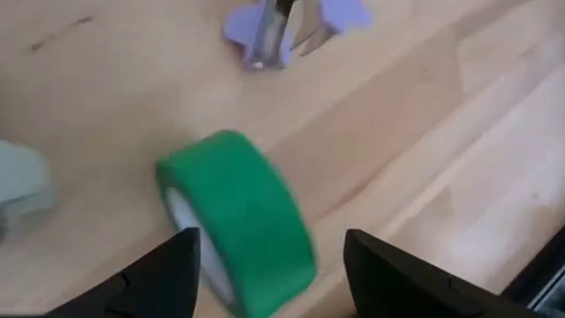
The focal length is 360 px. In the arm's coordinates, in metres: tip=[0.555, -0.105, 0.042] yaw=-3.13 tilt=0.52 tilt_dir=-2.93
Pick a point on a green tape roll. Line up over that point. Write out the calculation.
Green tape roll: pixel (226, 196)
Spot straight below the gripper: (277, 245)
Offset right in the image: about -0.015 m
Offset up in the image: about 0.016 m
Image right, in the arm's axes = (cos(yaw), sin(yaw)) = (cos(-3.13), sin(-3.13)) = (-1.000, -0.012)
Image up, in the arm's axes = (-sin(yaw), cos(yaw)) = (0.012, -1.000)
Move = offset right * image right + offset up * image up = -0.015 * (-1.000, -0.012) + 0.016 * (0.012, -1.000) = (0.015, -0.016) m
Goal = tip + move = (0.555, -0.105) + (0.015, -0.016) = (0.570, -0.121) m
Distance to move = sqrt(0.015^2 + (-0.016)^2) = 0.022 m
Lined up already (within 0.02 m)? 0.022 >= 0.02, so no
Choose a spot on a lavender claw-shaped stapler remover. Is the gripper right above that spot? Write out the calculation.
Lavender claw-shaped stapler remover: pixel (331, 11)
Spot straight below the gripper: (277, 245)
Offset right in the image: about 0.023 m
Offset up in the image: about 0.069 m
Image right, in the arm's axes = (cos(yaw), sin(yaw)) = (cos(-3.13), sin(-3.13)) = (-1.000, -0.012)
Image up, in the arm's axes = (-sin(yaw), cos(yaw)) = (0.012, -1.000)
Move = offset right * image right + offset up * image up = 0.023 * (-1.000, -0.012) + 0.069 * (0.012, -1.000) = (-0.022, -0.069) m
Goal = tip + move = (0.555, -0.105) + (-0.022, -0.069) = (0.533, -0.174) m
Distance to move = sqrt((-0.022)^2 + (-0.069)^2) = 0.072 m
Lined up (within 0.02 m)? 0.072 >= 0.02, so no
